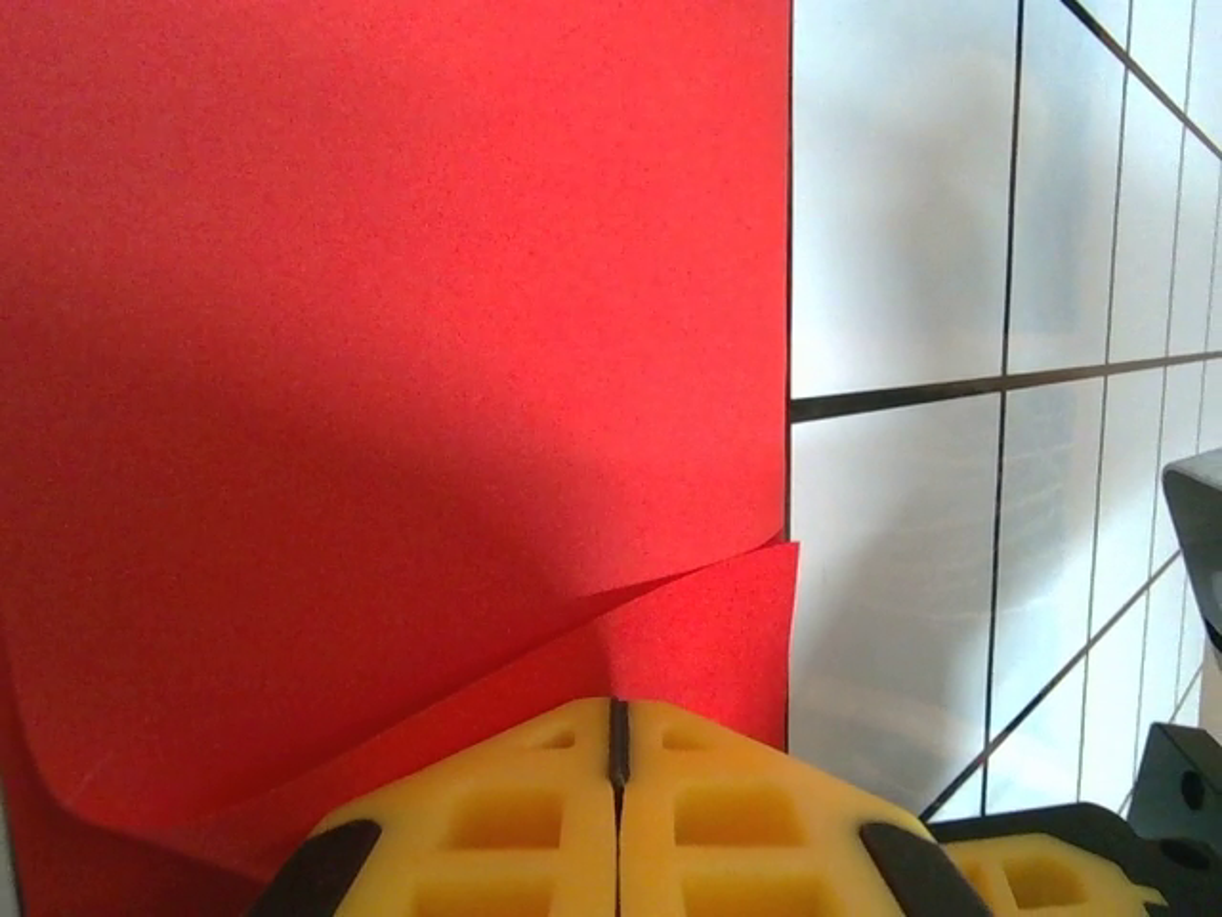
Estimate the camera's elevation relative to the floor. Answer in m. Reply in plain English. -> The camera is 0.068 m above the floor.
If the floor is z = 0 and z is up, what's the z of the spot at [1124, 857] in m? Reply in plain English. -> The spot at [1124, 857] is 0.046 m above the floor.
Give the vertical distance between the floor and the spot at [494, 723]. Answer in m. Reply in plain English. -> The spot at [494, 723] is 0.000 m above the floor.
